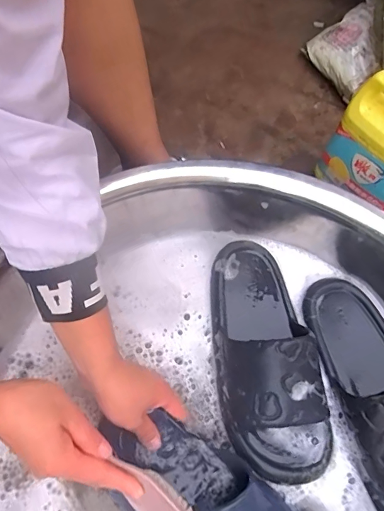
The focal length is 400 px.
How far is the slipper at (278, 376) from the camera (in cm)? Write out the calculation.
Edge pixels: (245, 240), (292, 484)
Actual size parallel to the image plane ~ 28.7 cm
Size in the image = sqrt((292 - 245)**2 + (484 - 240)**2) = 248 px
Depth = focal length * actual size / size in the image = 400 * 28.7 / 248 = 46.3 cm
